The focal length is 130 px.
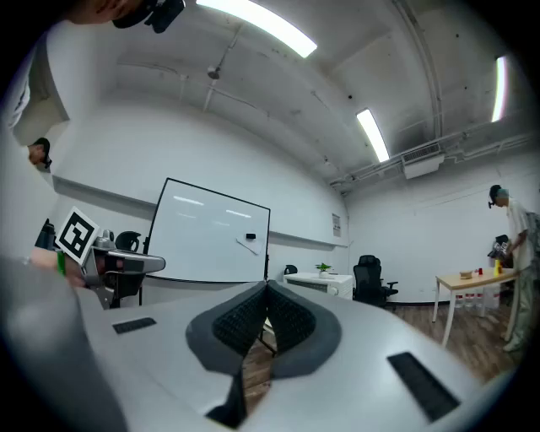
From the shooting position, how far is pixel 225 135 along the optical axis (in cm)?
156.0

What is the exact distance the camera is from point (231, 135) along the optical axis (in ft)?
5.306

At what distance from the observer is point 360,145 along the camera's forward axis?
6.508 feet

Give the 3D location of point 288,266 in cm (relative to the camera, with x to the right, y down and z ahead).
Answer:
(26.6, 70.2, 175.5)

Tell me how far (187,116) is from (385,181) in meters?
4.158

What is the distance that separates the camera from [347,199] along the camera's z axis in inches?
129.96

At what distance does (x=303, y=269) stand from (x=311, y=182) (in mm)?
1699

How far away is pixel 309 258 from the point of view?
7.262ft

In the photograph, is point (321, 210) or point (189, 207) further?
point (321, 210)

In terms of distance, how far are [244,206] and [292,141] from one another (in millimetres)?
1537

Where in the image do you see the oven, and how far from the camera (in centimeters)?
(321, 283), 65.2 centimeters

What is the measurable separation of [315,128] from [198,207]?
2212 millimetres

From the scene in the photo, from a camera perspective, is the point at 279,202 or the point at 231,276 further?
the point at 279,202

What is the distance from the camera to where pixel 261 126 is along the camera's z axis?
1.779m

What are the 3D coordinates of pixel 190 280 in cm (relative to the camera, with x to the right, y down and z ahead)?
(-68.4, 54.0, 91.9)

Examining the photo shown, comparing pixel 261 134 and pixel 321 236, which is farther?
pixel 321 236

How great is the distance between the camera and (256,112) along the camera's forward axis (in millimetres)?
1553

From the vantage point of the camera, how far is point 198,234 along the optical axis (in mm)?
1041
